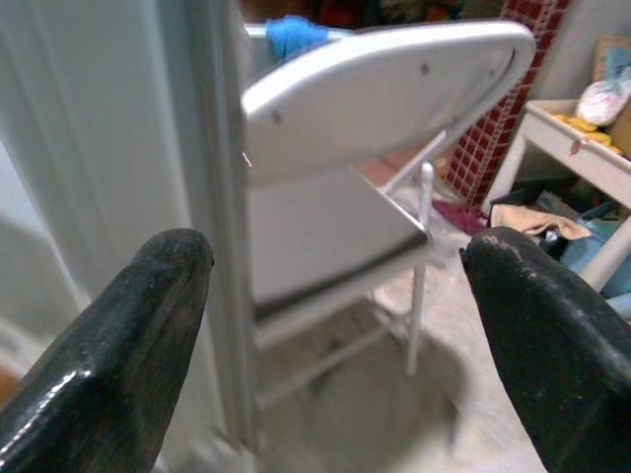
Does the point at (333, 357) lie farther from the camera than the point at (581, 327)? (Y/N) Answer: Y
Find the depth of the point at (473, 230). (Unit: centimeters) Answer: 130.6 centimetres
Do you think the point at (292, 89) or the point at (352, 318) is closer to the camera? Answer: the point at (292, 89)
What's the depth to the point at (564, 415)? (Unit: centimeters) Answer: 6.5 centimetres
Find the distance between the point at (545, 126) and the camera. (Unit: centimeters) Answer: 111.5 centimetres
